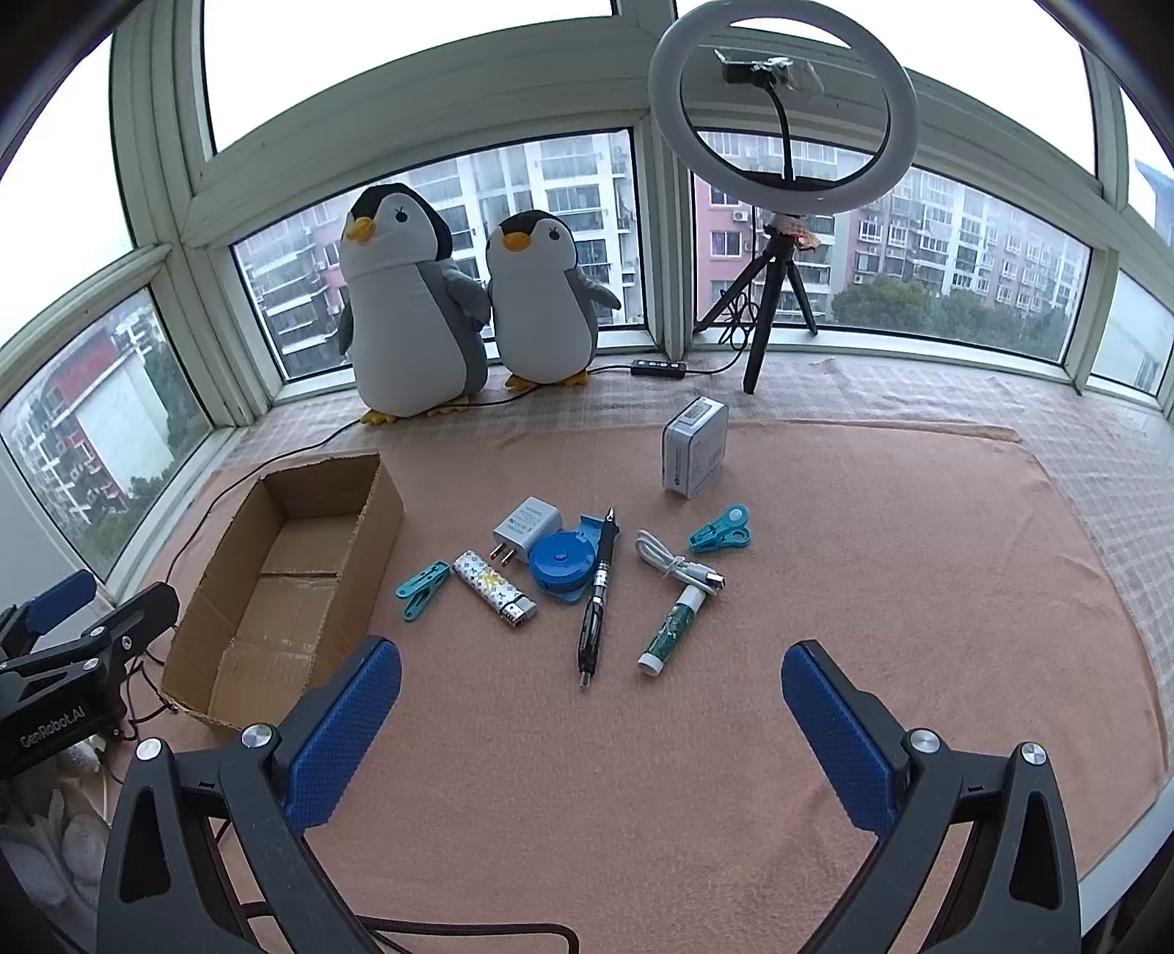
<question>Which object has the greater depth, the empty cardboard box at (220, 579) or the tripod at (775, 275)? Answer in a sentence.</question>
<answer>Of the empty cardboard box at (220, 579) and the tripod at (775, 275), the one farther from the camera is the tripod.</answer>
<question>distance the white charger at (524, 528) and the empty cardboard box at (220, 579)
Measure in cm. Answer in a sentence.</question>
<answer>A straight line from the white charger at (524, 528) to the empty cardboard box at (220, 579) would be 30 cm long.</answer>
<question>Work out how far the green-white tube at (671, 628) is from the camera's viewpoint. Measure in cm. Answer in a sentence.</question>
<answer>The range from the camera to the green-white tube at (671, 628) is 29 cm.</answer>
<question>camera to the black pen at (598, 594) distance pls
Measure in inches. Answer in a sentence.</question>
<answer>Relative to the camera, the black pen at (598, 594) sits at a depth of 12 in.</answer>
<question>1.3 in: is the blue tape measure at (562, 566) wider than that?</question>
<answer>yes</answer>
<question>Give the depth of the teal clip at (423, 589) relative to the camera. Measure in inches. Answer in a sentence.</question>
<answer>From the viewpoint of this photo, the teal clip at (423, 589) is 13 in away.</answer>
